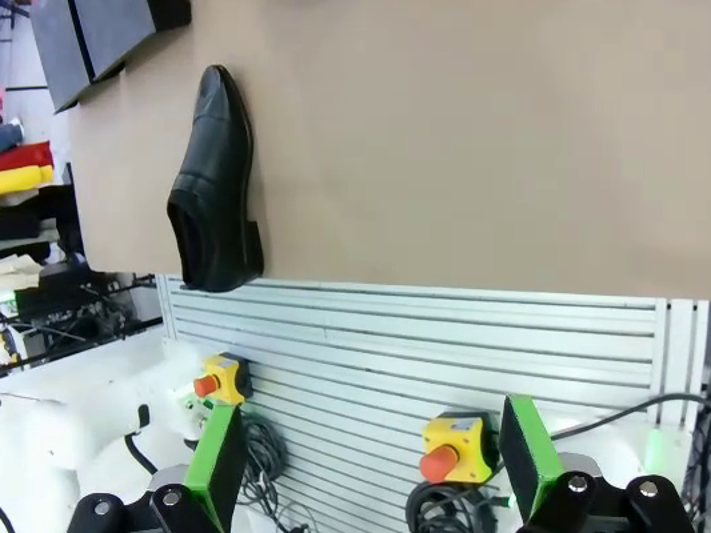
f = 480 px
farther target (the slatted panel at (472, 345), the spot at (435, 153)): the slatted panel at (472, 345)
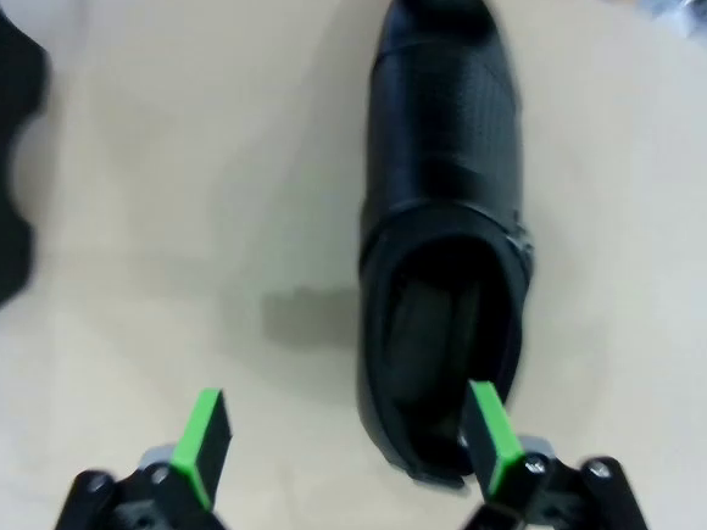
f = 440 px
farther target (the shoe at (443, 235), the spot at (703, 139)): the spot at (703, 139)
